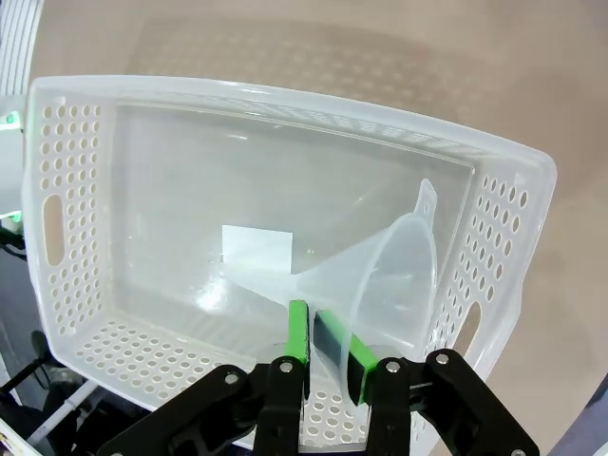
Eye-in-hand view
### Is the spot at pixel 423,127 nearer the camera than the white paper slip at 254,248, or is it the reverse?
the spot at pixel 423,127

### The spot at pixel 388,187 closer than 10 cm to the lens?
no

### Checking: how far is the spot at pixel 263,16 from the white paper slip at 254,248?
approx. 15.5 cm

